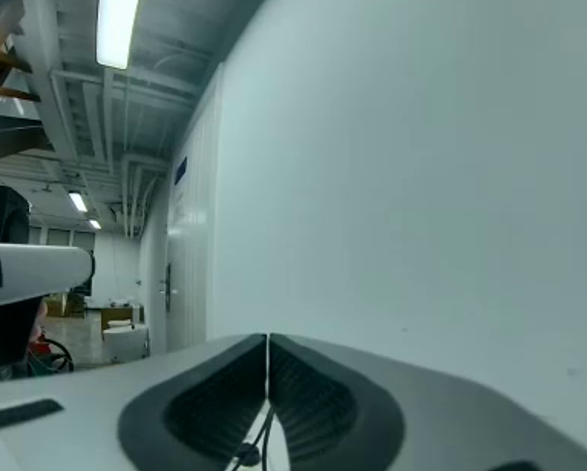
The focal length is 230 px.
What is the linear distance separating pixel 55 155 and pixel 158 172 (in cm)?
114.0

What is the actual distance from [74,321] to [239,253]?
5.21 metres

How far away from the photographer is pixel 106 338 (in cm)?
225.2

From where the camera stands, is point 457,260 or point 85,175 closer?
point 457,260

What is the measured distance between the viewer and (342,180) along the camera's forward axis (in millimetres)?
365

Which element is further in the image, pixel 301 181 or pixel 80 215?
pixel 80 215

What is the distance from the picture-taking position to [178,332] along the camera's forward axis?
3.652 feet

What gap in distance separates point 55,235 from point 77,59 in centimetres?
403.3

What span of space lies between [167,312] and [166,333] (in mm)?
176

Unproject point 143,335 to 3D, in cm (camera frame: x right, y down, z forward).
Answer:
(-189.9, 131.9, 250.9)

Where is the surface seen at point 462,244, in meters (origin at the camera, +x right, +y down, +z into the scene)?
(0.184, 0.012, 0.228)

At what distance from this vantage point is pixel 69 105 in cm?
123.3

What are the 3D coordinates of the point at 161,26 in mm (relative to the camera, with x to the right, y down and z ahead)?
(-731, -1200, 905)

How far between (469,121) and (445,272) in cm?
17.3

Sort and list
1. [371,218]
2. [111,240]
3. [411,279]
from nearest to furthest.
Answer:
[411,279] → [371,218] → [111,240]

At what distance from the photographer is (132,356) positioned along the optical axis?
2400 mm

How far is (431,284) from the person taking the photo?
25.1 centimetres

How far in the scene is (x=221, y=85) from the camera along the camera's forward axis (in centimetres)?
88.2

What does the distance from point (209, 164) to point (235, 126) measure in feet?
0.80

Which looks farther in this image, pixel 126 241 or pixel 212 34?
pixel 126 241

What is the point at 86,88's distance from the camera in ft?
3.19

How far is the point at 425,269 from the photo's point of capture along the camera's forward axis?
0.848 feet

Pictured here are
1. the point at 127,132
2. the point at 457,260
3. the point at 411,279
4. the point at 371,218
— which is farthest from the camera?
the point at 127,132
